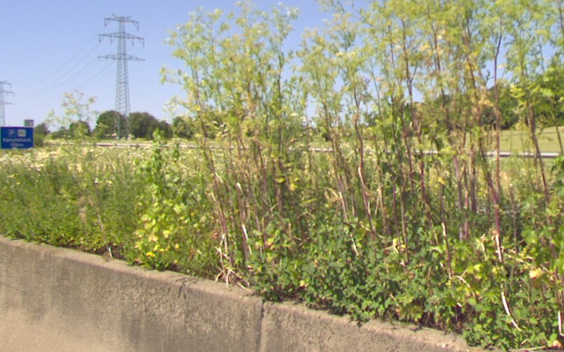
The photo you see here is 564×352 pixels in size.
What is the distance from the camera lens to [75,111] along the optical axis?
432cm

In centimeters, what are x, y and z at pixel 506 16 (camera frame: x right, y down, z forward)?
(86, -60, 242)

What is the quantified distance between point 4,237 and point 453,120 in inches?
161

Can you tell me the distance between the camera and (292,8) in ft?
11.1

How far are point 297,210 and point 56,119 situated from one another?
2.06m

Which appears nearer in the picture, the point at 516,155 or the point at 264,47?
the point at 516,155

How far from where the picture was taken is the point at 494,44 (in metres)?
2.89

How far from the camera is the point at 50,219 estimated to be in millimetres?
5348

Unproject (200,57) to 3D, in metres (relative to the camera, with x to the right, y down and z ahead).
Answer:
(-0.42, -0.62, 3.57)

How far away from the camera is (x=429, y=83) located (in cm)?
281

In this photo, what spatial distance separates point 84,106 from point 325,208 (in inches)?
66.2

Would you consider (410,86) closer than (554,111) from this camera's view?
No

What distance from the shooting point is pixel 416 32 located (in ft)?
8.45

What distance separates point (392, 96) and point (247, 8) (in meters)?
1.01

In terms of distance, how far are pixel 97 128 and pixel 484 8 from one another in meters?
2.60

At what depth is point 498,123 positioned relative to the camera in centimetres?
242

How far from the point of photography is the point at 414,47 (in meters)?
2.66

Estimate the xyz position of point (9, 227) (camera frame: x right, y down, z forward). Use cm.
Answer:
(-218, 40, 575)

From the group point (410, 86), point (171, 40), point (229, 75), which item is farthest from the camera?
point (171, 40)

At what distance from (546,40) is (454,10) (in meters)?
0.54

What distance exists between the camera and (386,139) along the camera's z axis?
10.6 ft

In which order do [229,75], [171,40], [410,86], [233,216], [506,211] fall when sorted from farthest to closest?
[233,216], [171,40], [229,75], [506,211], [410,86]
